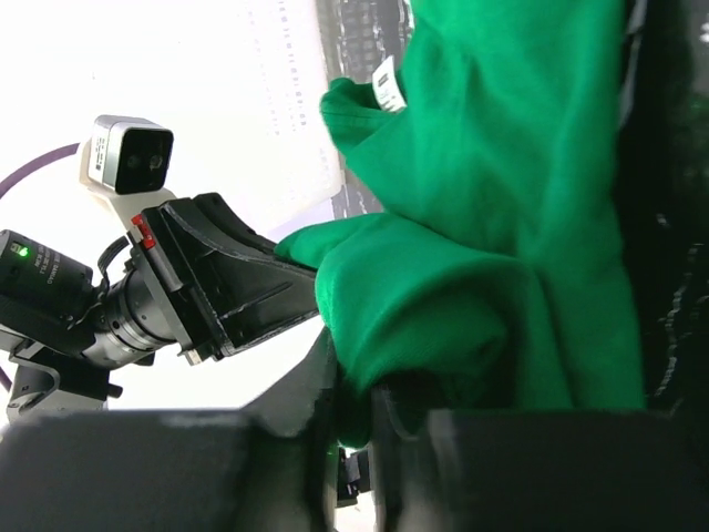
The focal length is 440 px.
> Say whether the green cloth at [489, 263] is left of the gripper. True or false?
False.
